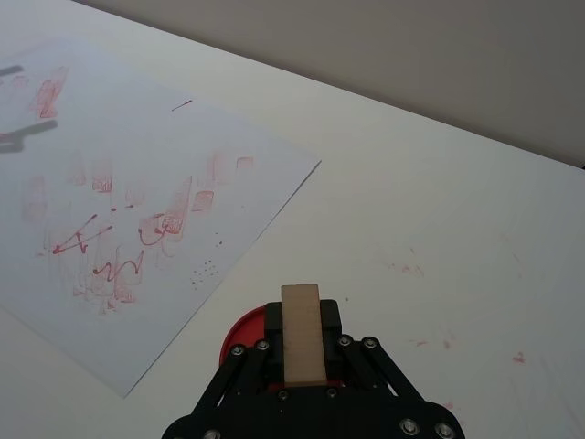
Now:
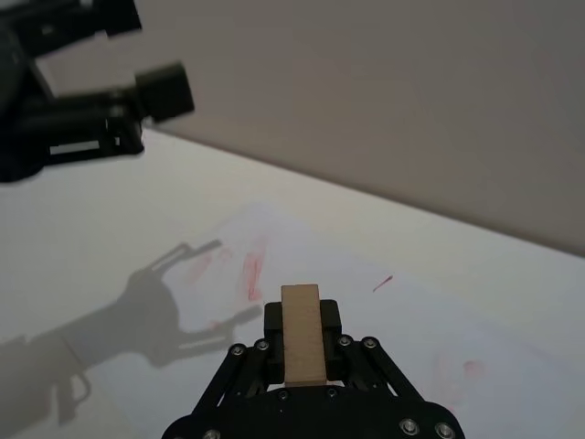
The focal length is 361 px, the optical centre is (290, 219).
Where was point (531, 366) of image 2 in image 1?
[296, 163]
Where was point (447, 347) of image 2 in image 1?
[232, 152]
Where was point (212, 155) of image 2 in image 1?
out of view
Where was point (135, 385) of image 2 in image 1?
out of view
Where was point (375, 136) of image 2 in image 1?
out of view
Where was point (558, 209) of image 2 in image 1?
[343, 49]
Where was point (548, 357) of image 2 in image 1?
[312, 158]
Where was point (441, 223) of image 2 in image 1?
[254, 66]
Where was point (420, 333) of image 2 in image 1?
[210, 143]
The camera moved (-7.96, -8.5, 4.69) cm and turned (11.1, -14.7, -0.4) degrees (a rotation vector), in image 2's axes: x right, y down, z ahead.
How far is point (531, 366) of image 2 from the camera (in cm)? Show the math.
Match in image 1: (296, 163)
Lens distortion: small
Without the rotation = (296, 163) rotated by (-11.1, 14.7, 0.4) degrees = (391, 233)
Disparity in x = 391 - 531 = -140 px
Pixels from centre = 391 - 290 = 101 px
Depth = (focal length * move right - pixels from centre * move ahead) / disparity = (361 * (-7.96) - 101 * 4.69) / (-140) = (-2873.56 - 473.69) / (-140) = -3347.25 / (-140) = 23.9 cm
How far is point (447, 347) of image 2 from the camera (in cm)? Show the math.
Match in image 1: (232, 152)
Lens distortion: small
Without the rotation = (232, 152) rotated by (-11.1, 14.7, 0.4) degrees = (326, 223)
Disparity in y = 223 - 347 = -124 px
Pixels from centre = 223 - 219 = 4 px
Depth = (focal length * move down - pixels from centre * move ahead) / disparity = (361 * (-8.5) - 4 * 4.69) / (-124) = (-3068.5 - 18.76) / (-124) = -3087.26 / (-124) = 24.9 cm
